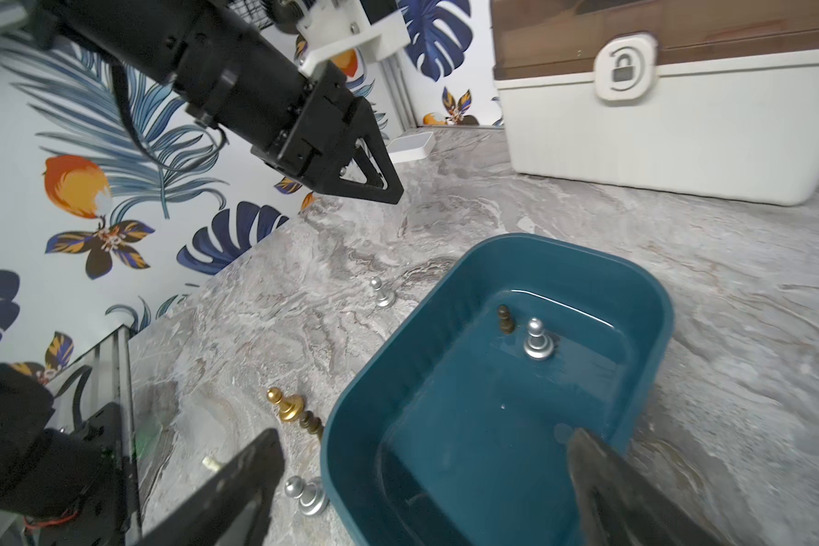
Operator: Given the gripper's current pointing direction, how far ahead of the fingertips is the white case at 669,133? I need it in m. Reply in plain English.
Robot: Around 0.277 metres forward.
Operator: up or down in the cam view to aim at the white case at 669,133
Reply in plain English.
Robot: Go up.
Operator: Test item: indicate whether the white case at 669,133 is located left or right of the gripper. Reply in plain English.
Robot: The white case at 669,133? right.
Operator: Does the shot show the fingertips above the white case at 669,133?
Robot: No.
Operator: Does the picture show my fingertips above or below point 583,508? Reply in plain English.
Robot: In the picture, the fingertips are above point 583,508.
